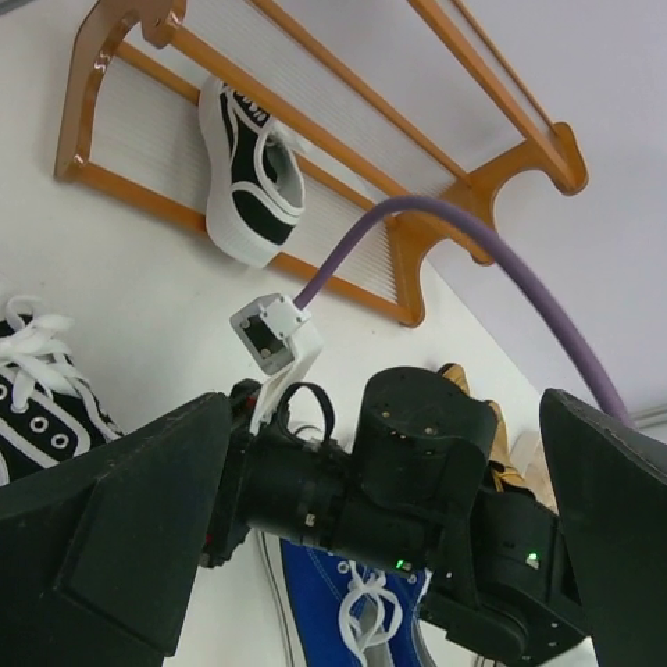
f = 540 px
the black-and-white sneaker located at <256, 191> forward separation from the gripper tips along the gripper's axis ... 0.34 m
lateral gap from the jaws to the black-and-white sneaker located at <256, 191> ... left by 0.12 m
